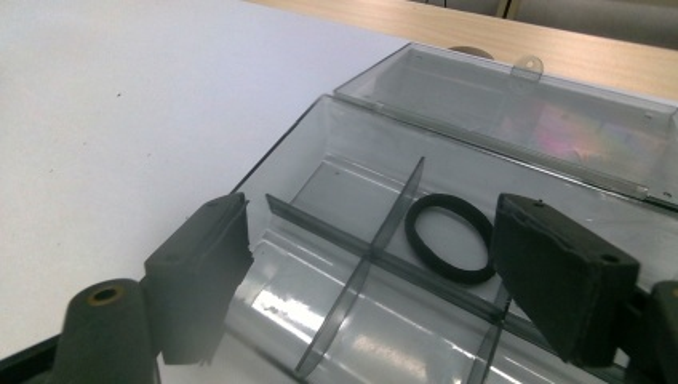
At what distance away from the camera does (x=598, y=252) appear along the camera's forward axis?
0.067 metres

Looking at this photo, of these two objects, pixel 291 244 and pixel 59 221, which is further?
pixel 59 221

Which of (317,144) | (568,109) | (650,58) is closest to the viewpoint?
(317,144)

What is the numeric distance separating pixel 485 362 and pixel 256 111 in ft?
0.679

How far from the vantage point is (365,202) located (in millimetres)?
196

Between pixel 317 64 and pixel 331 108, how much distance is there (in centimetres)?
10.4

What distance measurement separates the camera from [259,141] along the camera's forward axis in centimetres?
23.3

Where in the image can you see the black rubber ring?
(446,239)

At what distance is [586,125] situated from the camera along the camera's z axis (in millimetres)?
219

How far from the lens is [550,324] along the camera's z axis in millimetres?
76

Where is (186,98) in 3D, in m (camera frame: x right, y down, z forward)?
(-0.117, -0.072, 0.267)

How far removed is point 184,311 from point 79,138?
0.818 feet

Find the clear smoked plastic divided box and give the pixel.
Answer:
(496, 143)

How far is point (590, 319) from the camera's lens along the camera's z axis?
0.216 feet

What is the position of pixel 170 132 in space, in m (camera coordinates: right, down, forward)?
(-0.119, -0.042, 0.246)

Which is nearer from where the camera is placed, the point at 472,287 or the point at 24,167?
the point at 472,287

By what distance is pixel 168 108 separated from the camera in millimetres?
262

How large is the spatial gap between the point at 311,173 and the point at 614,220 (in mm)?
151

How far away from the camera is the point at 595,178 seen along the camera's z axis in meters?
0.145
